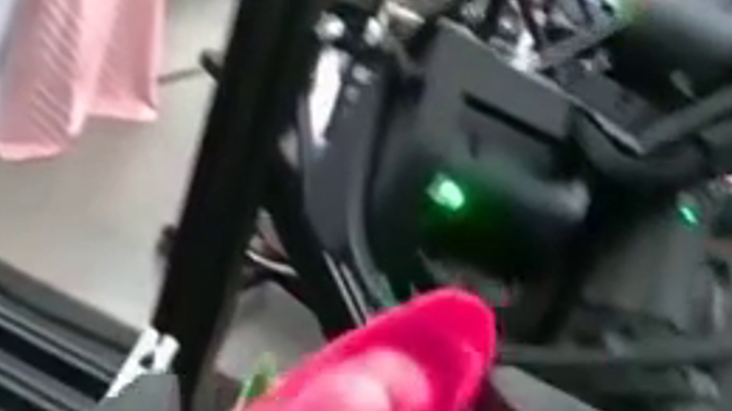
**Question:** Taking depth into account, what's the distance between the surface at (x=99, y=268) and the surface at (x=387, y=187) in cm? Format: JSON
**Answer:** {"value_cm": 223.1}

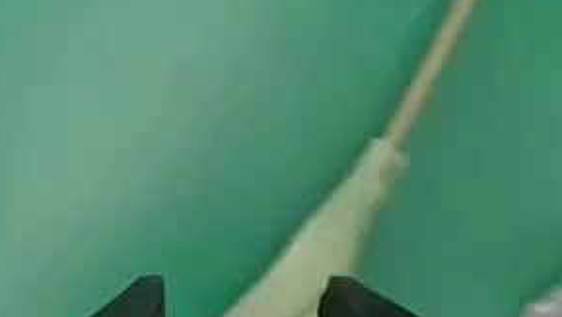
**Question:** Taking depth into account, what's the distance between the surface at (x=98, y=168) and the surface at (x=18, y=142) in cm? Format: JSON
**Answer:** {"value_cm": 2.7}

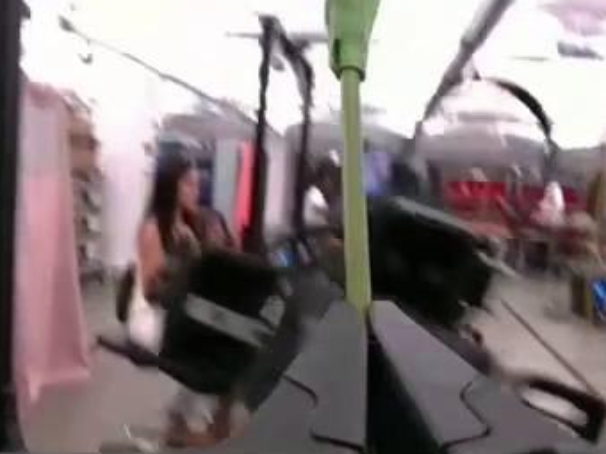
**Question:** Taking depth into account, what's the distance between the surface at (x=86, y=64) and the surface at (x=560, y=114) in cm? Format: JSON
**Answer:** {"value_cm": 342.2}

